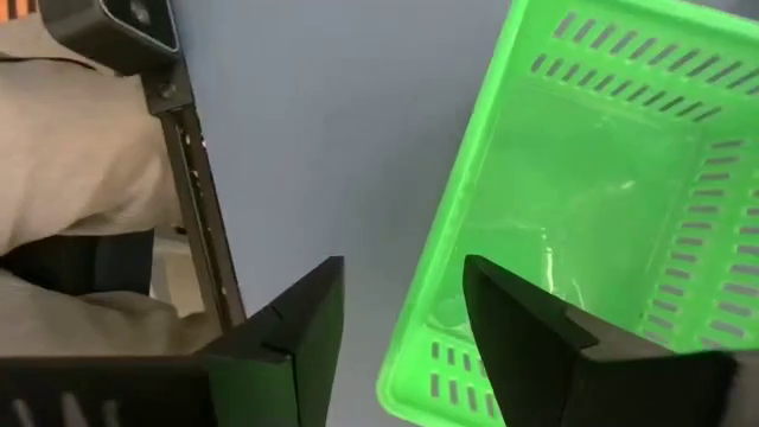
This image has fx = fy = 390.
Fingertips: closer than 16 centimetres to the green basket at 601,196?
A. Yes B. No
A
